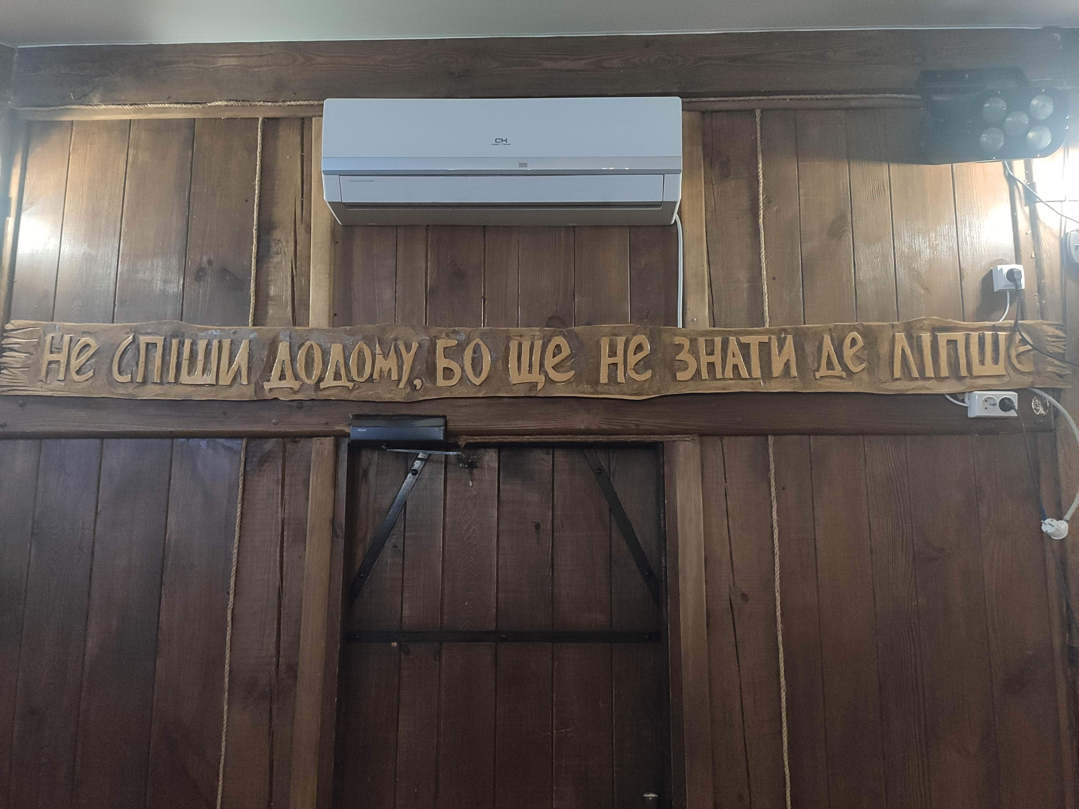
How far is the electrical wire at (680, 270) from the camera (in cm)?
219.6
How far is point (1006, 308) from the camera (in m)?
2.160
